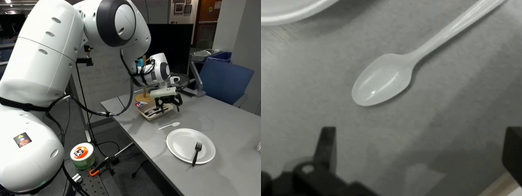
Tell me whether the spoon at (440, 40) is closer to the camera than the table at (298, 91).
Yep.
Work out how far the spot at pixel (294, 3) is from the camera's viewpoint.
21.1 cm.
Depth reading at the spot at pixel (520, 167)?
15.0 cm.
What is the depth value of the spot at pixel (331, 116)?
25.9 cm.
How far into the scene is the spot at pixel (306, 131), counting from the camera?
26.8 cm.
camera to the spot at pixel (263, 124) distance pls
27.6 cm.
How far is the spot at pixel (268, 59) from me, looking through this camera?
25.6 cm.
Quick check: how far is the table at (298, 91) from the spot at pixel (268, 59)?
3.7 cm.
